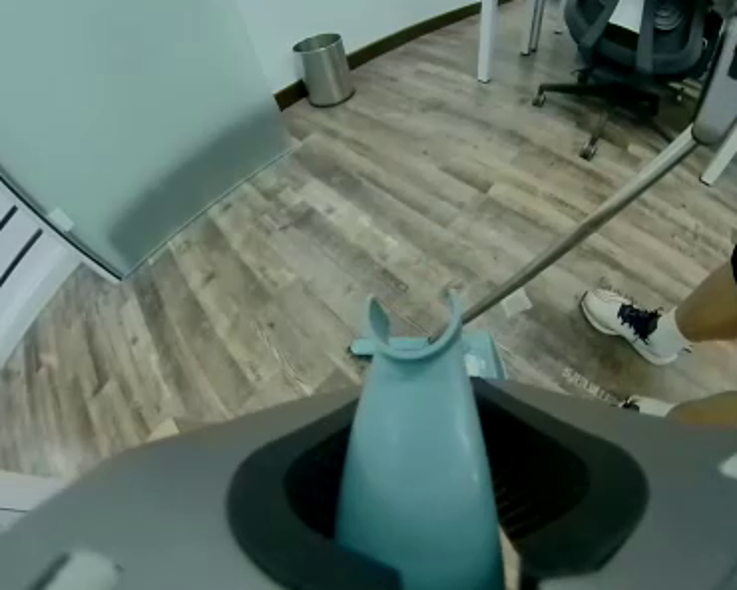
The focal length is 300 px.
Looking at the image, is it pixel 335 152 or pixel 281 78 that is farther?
pixel 281 78

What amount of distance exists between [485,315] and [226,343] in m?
0.728

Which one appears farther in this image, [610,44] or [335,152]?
[335,152]

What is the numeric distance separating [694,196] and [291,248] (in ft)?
4.934

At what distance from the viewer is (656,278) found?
639 mm

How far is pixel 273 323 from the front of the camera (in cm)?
87.0

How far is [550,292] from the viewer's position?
717 mm

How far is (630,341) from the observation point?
0.570m

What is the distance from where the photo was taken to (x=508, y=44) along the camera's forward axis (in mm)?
1321

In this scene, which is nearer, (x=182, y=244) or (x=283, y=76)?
(x=182, y=244)

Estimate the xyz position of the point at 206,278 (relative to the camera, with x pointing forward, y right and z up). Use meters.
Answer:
(0.996, -0.550, 0.042)

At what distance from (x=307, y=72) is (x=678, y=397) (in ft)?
5.970

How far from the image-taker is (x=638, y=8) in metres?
0.385

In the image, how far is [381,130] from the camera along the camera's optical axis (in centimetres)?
113.9

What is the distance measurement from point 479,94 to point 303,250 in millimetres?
1076

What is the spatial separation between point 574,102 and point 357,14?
48.75 inches

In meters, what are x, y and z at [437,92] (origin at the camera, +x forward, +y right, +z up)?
(1.197, 0.301, 0.964)

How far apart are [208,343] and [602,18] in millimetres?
1581

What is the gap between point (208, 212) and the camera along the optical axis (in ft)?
3.735

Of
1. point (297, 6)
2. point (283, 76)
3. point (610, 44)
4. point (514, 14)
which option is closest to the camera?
point (610, 44)

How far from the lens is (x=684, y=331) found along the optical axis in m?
0.408

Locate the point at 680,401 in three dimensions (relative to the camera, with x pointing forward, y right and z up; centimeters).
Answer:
(50.9, 75.0, -31.9)

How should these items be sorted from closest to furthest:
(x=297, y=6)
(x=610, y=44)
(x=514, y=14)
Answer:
(x=610, y=44), (x=297, y=6), (x=514, y=14)
